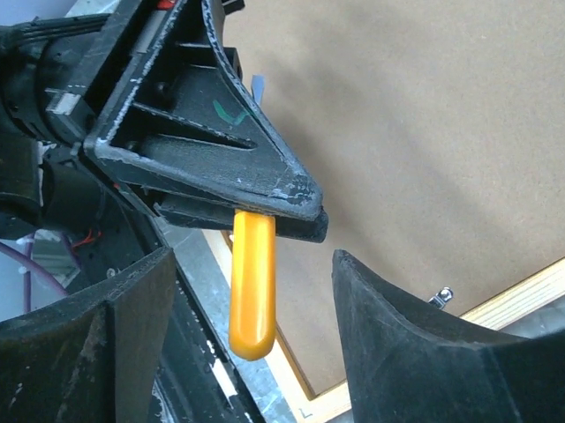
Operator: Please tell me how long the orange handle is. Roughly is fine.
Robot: roughly 5 cm
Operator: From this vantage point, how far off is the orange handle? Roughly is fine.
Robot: roughly 13 cm
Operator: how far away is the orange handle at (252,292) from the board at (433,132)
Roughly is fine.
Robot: roughly 19 cm
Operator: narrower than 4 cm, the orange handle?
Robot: yes
